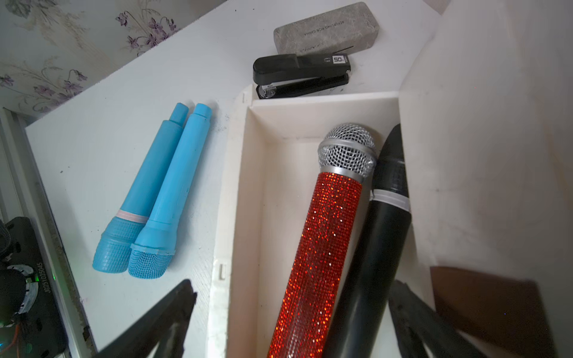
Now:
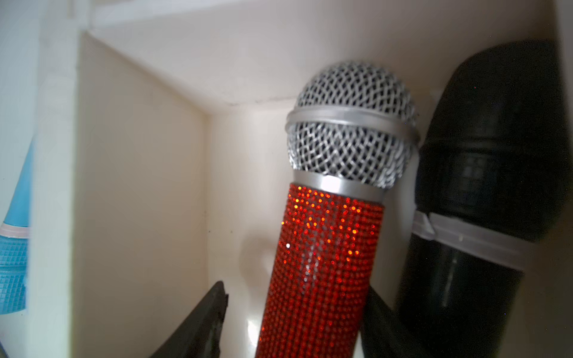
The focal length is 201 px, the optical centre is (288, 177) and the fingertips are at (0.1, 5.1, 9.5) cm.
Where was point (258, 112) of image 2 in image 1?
[296, 143]
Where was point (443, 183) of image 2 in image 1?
[383, 176]
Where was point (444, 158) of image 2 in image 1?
[385, 165]
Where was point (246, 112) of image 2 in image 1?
[290, 143]
